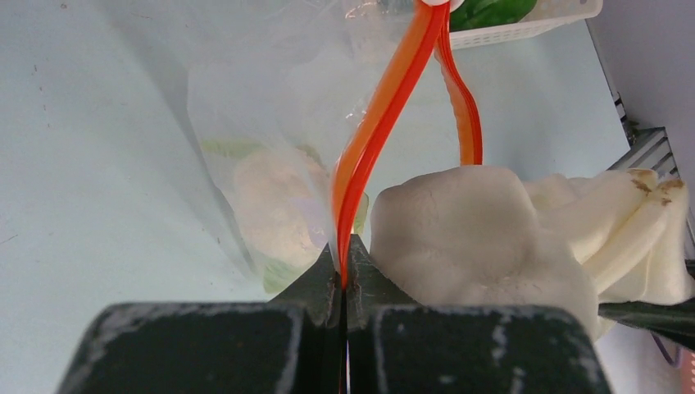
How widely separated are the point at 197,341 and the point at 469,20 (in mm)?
430

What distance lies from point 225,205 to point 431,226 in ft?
0.881

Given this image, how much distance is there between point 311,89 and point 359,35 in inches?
3.25

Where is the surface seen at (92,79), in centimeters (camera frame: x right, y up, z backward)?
(-22.2, 10.1, -30.0)

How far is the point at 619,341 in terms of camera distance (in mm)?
554

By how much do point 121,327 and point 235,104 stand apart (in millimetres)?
337

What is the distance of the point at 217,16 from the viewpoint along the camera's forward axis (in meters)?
0.333

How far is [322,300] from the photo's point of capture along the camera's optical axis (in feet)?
0.264

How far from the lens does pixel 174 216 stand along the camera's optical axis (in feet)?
1.068

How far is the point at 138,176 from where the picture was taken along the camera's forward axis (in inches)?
12.38

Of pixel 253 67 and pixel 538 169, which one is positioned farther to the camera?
pixel 538 169

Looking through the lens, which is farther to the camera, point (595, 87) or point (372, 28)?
point (595, 87)

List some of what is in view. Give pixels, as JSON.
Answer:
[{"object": "clear zip-top bag", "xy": [270, 156]}]

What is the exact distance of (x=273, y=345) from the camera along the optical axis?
32 millimetres

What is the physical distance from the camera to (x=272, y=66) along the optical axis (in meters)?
0.353

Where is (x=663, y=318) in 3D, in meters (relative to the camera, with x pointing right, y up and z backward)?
(0.140, -0.054, -0.156)

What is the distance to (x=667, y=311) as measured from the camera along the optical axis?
153mm

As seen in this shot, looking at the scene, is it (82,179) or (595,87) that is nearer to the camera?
(82,179)
